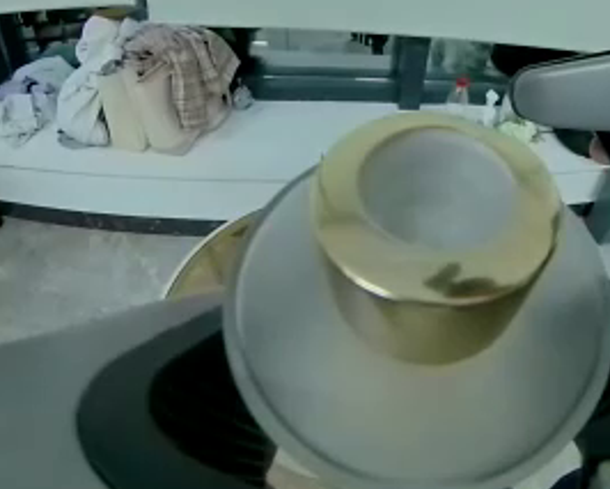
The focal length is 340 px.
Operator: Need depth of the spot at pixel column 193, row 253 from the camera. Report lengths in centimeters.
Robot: Depth: 72.6 cm.
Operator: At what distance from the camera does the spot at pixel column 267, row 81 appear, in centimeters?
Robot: Around 115.2 cm.
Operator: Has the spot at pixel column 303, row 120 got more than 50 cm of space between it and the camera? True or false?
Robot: true
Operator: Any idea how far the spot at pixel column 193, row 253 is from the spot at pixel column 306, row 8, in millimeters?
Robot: 688 mm
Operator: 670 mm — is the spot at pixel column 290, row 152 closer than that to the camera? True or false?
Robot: false
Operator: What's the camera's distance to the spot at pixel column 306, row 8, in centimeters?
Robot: Roughly 82.1 cm from the viewpoint.
